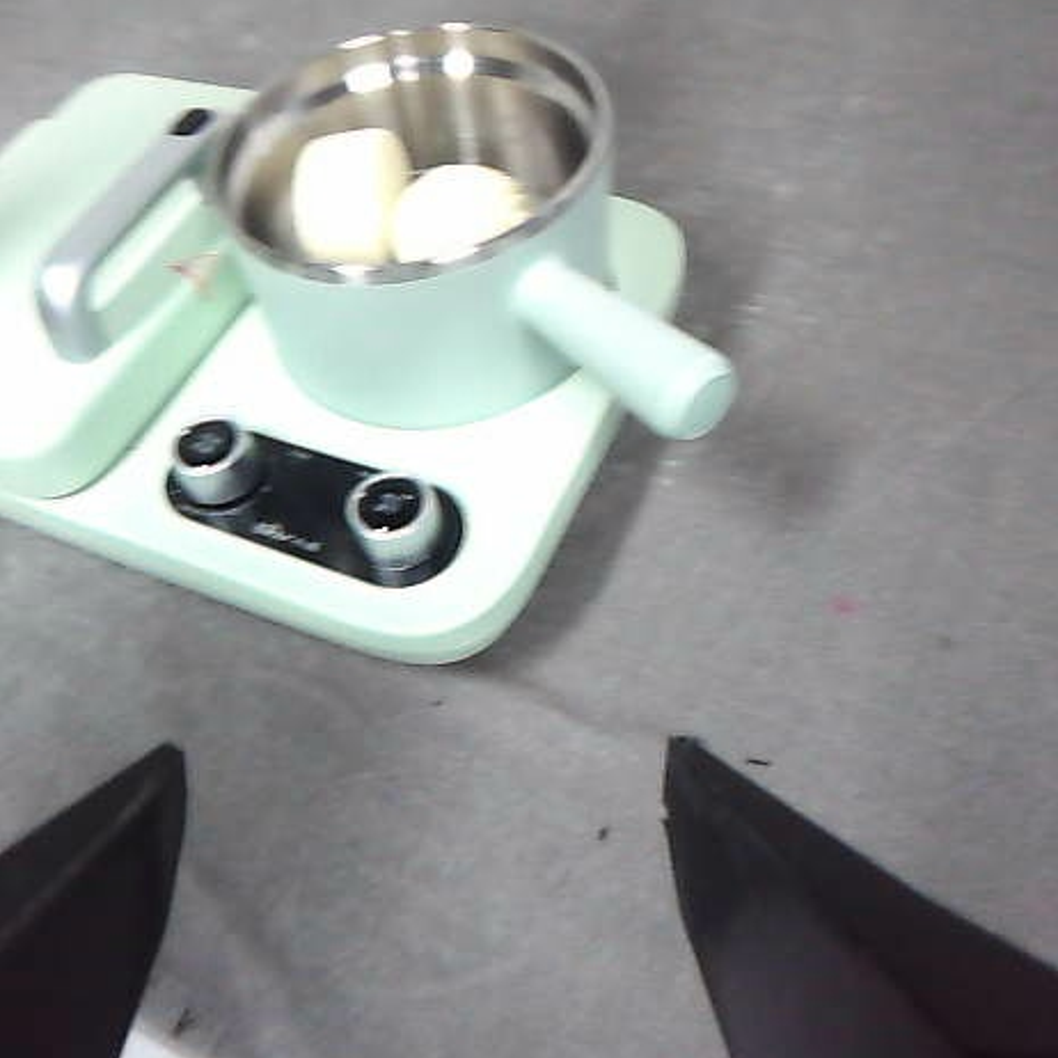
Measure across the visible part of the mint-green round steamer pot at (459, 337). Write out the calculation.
Real size ≈ 14.3 cm
Opposite edges: (279, 349), (605, 201)
Size in pixels = √((605 − 279)² + (349 − 201)²) = 358 px
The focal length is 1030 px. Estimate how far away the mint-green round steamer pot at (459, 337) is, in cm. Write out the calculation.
Depth = focal length × real size ÷ size in pixels = 1030 × 14.3 ÷ 358 = 41.1 cm
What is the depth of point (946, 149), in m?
0.55
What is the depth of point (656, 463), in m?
0.46
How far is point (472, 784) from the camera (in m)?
0.39
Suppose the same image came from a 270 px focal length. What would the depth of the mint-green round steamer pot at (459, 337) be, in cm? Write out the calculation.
Depth = focal length × real size ÷ size in pixels = 270 × 14.3 ÷ 358 = 10.8 cm
